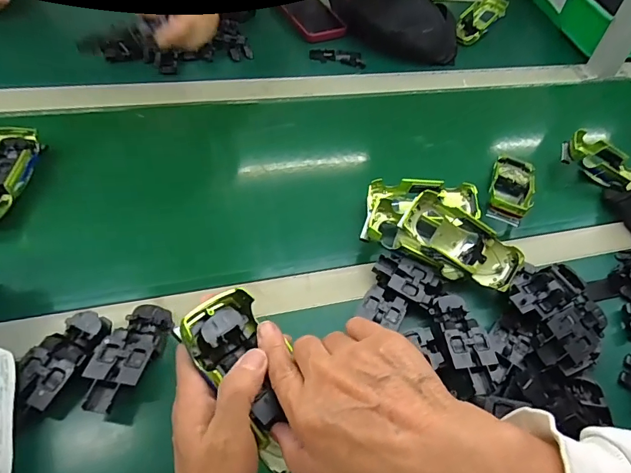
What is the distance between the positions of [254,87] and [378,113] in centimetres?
18.7

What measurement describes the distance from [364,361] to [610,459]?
0.132 meters

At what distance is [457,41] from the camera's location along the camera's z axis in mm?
763

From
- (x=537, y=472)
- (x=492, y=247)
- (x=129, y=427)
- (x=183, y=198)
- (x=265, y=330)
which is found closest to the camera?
(x=537, y=472)

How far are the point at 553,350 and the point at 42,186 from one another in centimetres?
58.8

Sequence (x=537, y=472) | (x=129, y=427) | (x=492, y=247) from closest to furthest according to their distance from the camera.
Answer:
1. (x=537, y=472)
2. (x=129, y=427)
3. (x=492, y=247)

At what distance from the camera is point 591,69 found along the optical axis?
2.411 feet

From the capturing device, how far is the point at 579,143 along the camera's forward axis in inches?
22.34

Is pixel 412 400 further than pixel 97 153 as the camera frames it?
No

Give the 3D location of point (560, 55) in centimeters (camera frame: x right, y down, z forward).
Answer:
(47.9, -35.4, 77.1)

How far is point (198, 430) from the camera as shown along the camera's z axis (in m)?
0.254

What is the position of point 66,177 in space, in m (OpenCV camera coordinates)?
(-0.299, -0.072, 0.558)

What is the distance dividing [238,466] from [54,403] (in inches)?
8.16

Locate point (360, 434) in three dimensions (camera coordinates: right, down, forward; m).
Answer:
(0.023, 0.096, 0.203)

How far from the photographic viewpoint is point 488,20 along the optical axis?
0.777 m

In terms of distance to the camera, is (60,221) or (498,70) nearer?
(60,221)

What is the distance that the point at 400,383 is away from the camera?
0.213 m

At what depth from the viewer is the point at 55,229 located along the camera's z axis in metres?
0.536

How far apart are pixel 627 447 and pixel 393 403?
12.3 cm

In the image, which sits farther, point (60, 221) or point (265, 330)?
point (60, 221)

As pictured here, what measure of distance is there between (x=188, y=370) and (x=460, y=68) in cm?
67.1

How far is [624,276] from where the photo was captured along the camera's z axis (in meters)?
0.448

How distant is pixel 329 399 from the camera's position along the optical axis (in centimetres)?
21.8
